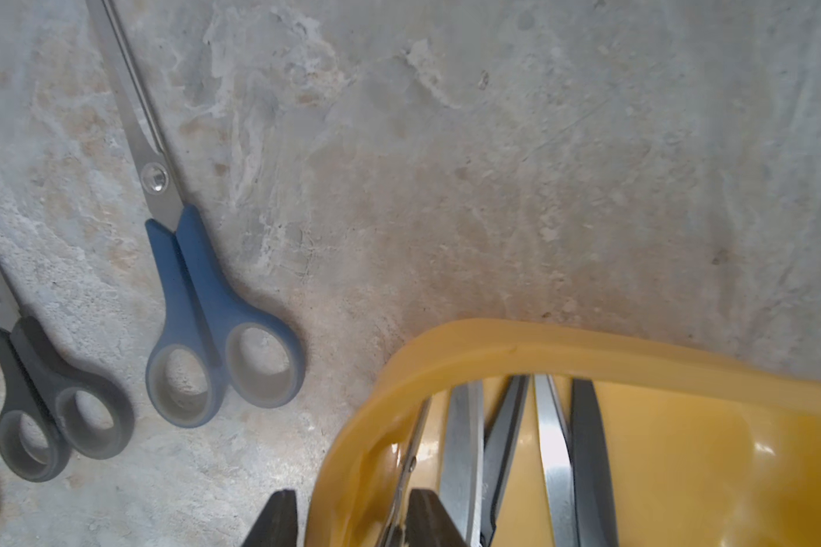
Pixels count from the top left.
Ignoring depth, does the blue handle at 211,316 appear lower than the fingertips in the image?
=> No.
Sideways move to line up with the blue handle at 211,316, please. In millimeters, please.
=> Left 59 millimeters.
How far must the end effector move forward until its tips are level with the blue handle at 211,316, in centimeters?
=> Roughly 6.8 centimeters.
